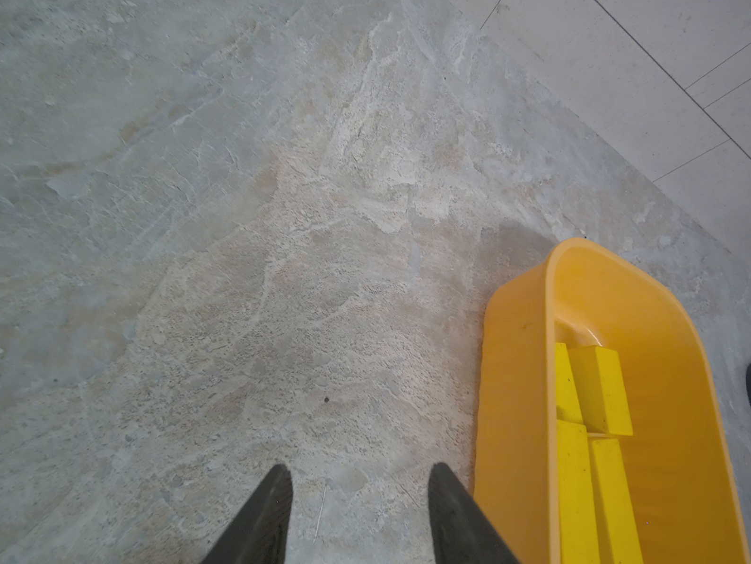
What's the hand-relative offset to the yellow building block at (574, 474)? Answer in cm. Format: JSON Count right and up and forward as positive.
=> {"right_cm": 13.7, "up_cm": -10.1, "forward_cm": 7.1}
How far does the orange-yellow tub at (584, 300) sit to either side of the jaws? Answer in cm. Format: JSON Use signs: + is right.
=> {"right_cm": 17.7}
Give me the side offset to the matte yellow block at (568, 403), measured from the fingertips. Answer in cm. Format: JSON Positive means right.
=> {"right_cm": 14.5}
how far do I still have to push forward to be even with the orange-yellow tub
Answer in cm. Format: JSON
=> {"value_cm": 16.1}
